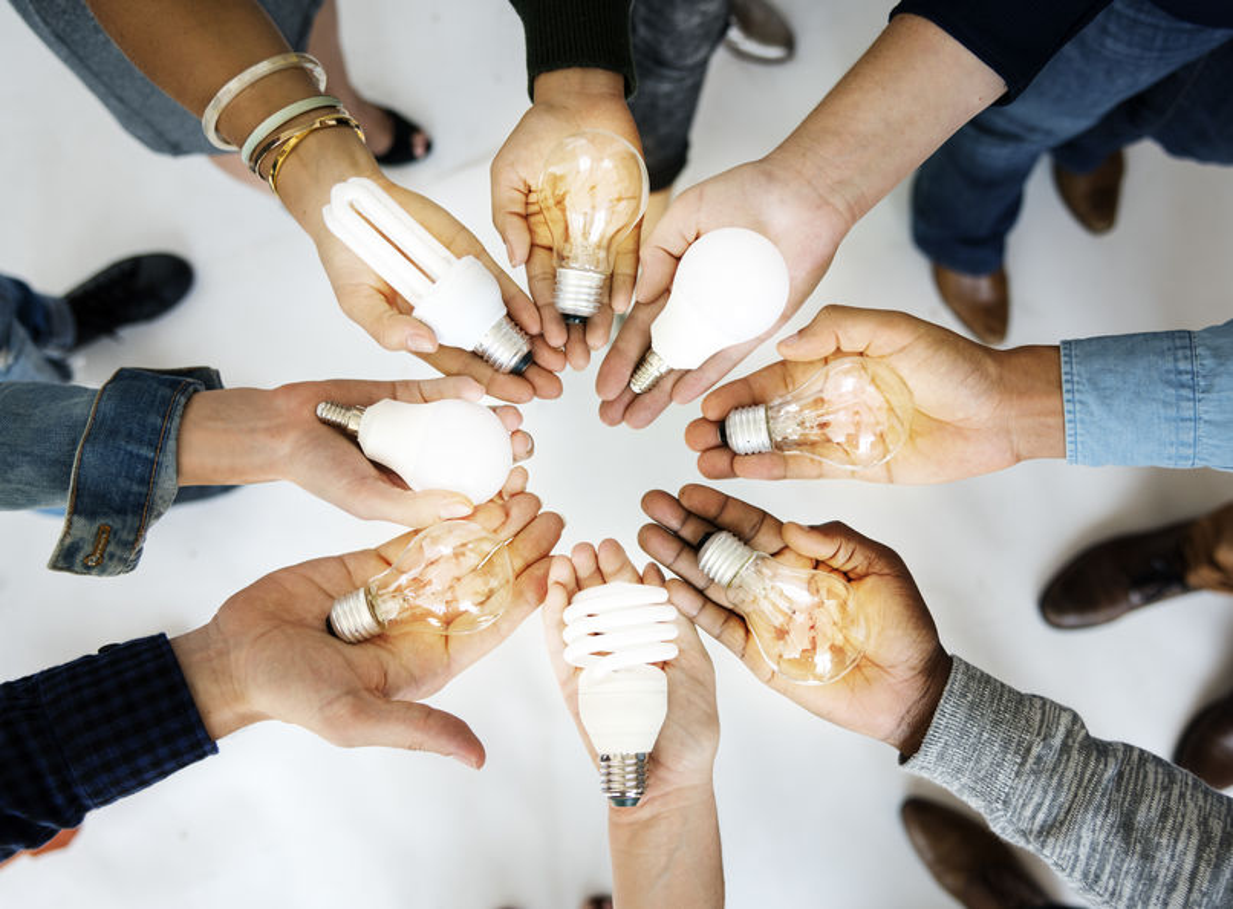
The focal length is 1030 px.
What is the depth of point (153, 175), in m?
1.561
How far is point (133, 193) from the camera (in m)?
1.555
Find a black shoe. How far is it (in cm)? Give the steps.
Position in the image: (127, 294)
Edge pixels: (75, 317), (190, 265)
Span in the image = √((190 - 75)² + (317 - 265)²) = 126 px
Actual span ≈ 17.9 cm
Depth = focal length · actual span / span in the image = 1030 · 17.9 / 126 = 146.3 cm
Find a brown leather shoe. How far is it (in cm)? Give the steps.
Position in the image: (1117, 577)
Edge pixels: (1041, 612), (1181, 550)
Span in the image = √((1181 - 1041)² + (612 - 550)²) = 153 px
Actual span ≈ 21.2 cm
Depth = focal length · actual span / span in the image = 1030 · 21.2 / 153 = 142.7 cm
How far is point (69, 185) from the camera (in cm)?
155.3
